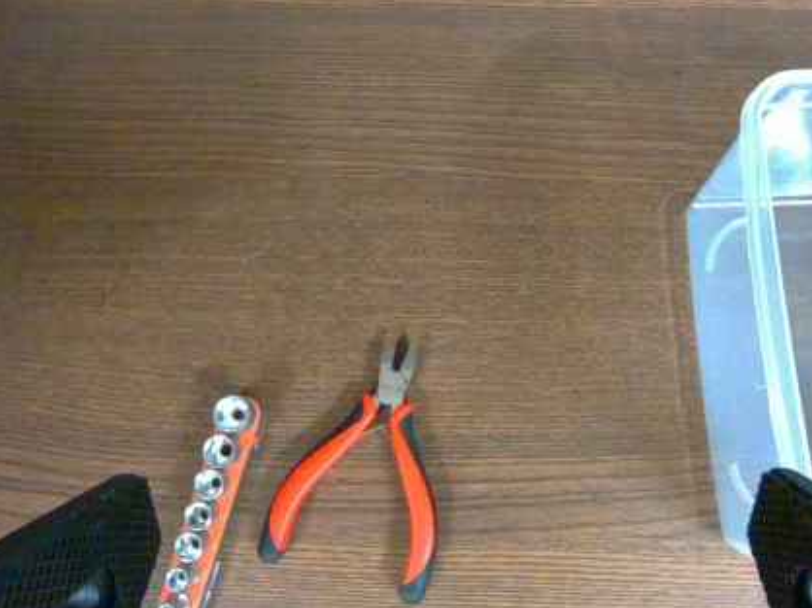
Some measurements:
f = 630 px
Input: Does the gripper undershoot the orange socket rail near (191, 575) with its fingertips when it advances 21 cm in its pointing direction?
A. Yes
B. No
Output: B
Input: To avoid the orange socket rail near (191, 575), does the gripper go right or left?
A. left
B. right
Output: B
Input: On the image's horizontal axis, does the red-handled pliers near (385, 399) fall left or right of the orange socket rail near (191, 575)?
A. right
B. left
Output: A
